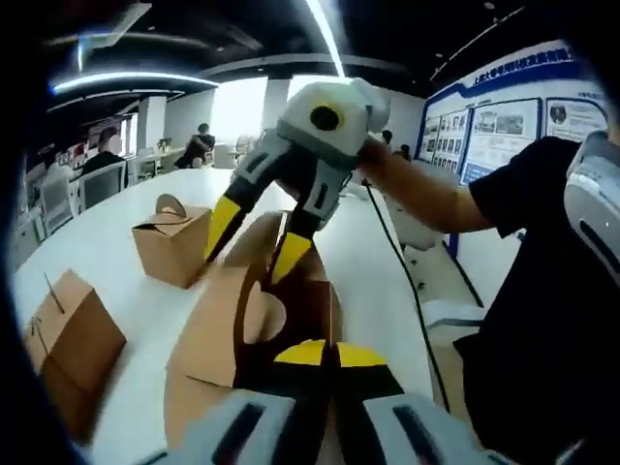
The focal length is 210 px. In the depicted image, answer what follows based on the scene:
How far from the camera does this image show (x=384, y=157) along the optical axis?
281mm

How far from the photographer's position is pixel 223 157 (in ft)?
12.206

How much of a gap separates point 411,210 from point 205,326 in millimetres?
332

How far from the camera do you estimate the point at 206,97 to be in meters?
3.258

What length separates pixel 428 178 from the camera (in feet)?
0.972

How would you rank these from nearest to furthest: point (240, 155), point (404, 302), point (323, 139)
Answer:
point (323, 139) → point (404, 302) → point (240, 155)

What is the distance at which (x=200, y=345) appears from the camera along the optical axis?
96mm

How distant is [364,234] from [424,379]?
1.078 ft

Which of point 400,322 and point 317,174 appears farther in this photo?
point 400,322

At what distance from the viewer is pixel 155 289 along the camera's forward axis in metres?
0.213

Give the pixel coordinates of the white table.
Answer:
(117, 209)

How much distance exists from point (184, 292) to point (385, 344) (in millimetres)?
263

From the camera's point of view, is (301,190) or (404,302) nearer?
(301,190)

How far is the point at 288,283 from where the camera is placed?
6.54 inches

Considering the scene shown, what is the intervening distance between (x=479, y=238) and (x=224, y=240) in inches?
80.95

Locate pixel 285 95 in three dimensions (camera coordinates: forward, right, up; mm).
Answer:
(3383, -838, 3255)

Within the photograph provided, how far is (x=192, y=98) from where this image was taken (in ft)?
10.506

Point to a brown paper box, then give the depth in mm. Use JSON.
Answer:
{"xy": [219, 335], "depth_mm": 104}

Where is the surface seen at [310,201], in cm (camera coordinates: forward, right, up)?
(16.5, -1.2, 3.9)
